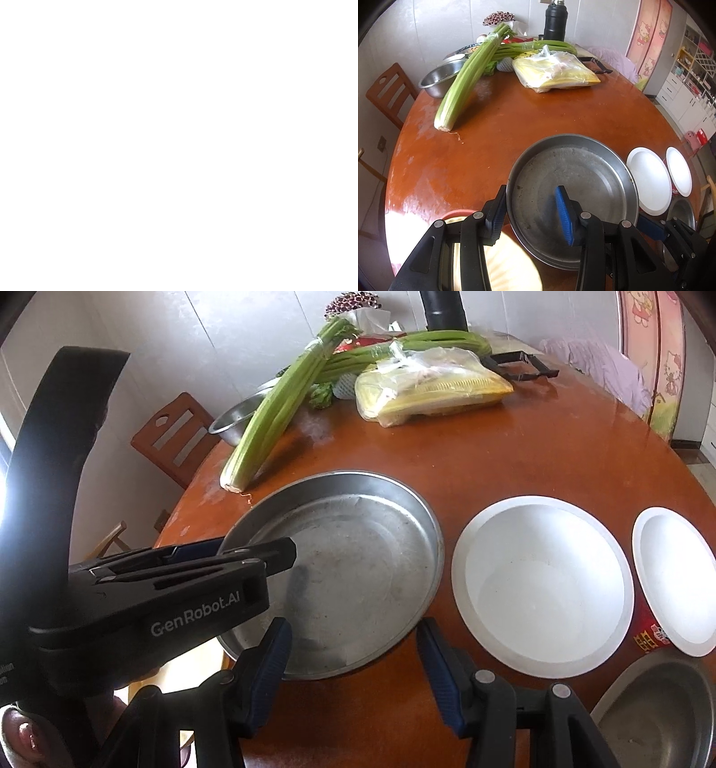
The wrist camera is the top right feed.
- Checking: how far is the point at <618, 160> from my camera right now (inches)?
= 5.5
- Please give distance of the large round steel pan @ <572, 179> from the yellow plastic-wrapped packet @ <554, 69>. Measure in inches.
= 9.9
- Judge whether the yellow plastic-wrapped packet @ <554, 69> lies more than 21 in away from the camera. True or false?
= False.
